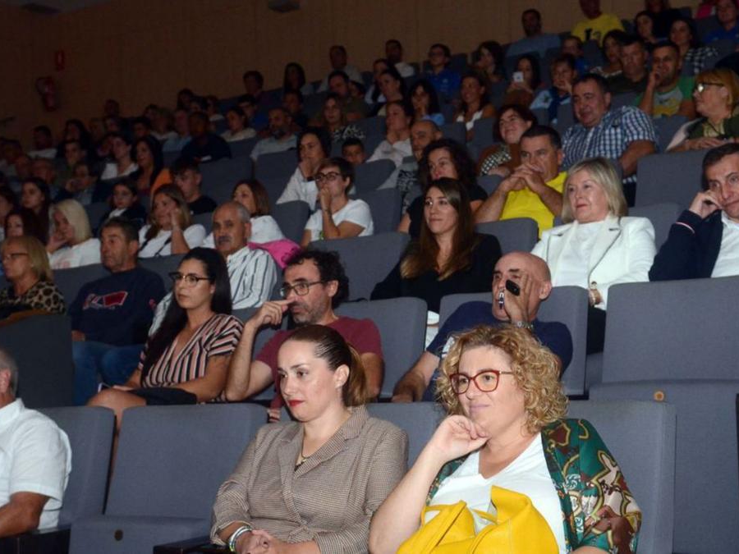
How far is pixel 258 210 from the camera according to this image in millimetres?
4949

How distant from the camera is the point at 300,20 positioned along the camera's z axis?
1024 centimetres

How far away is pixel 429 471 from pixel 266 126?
6592 mm

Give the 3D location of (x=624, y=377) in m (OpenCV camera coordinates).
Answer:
(0.65, 0.25, 2.83)

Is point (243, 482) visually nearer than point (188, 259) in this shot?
Yes

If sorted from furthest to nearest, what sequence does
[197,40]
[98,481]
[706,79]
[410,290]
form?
[197,40]
[706,79]
[410,290]
[98,481]

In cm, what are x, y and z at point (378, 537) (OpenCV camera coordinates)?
(2, 49, 206)

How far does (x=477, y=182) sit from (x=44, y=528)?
8.07 ft

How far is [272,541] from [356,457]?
25 cm

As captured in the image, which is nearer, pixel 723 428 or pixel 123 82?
pixel 723 428

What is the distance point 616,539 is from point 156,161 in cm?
573

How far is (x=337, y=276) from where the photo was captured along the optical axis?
346cm

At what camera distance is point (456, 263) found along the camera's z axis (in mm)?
3629

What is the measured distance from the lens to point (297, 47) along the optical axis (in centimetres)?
1023

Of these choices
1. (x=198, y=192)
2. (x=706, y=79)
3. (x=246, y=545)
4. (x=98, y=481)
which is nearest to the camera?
(x=246, y=545)

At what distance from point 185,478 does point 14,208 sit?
3603 millimetres

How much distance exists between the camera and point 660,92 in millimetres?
5745

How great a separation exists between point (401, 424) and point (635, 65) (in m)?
4.03

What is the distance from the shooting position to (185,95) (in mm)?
9175

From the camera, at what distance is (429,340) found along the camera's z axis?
138 inches

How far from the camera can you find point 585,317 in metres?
2.93

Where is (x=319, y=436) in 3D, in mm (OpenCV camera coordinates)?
(-111, 357, 2472)

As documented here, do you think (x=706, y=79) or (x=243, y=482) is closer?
(x=243, y=482)
